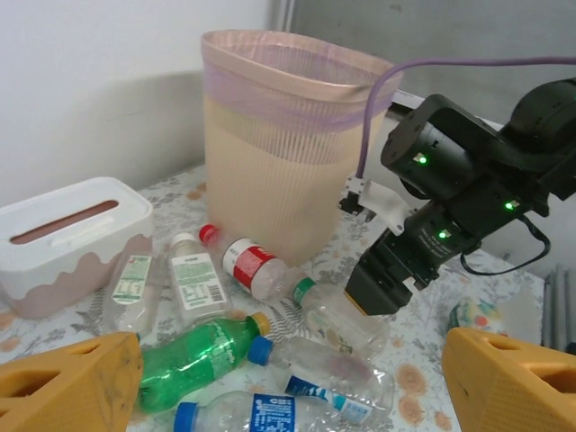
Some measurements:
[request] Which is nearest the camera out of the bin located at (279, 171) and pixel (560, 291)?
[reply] bin located at (279, 171)
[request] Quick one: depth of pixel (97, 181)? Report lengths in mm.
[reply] 520
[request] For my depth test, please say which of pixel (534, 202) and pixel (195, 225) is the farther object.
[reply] pixel (195, 225)
